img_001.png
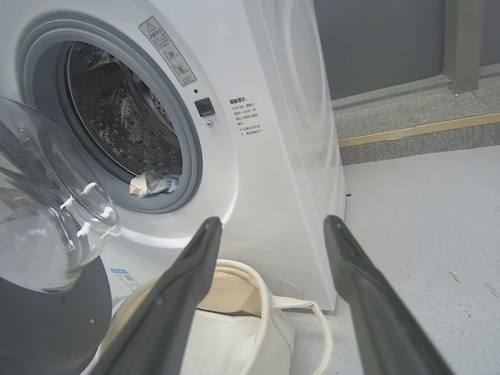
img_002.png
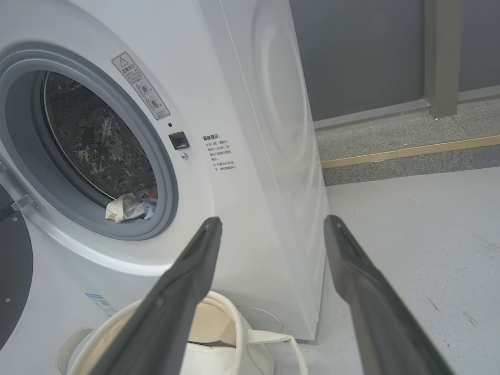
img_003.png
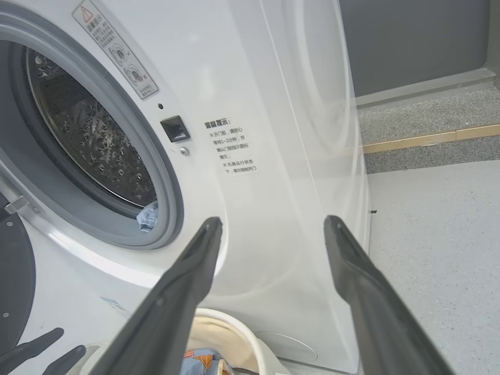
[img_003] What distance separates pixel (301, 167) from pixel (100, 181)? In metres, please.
Around 0.438m, point to point.
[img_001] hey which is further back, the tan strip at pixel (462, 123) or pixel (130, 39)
The tan strip at pixel (462, 123), it's more distant.
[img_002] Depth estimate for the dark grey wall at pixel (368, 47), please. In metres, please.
It's roughly 0.984m from the lens.
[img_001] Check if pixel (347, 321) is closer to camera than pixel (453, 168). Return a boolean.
true
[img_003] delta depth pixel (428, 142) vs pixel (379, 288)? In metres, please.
It's 0.674m deeper.
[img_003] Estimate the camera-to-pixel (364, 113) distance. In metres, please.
Maybe 0.963m.
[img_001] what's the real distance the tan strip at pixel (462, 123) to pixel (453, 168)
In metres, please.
Looks like 0.163m.
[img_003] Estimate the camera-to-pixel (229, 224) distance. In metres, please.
Depth: 0.269m.
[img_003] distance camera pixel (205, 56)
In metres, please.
0.172m, roughly.
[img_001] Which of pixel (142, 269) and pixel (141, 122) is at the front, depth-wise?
The closer one is pixel (142, 269).
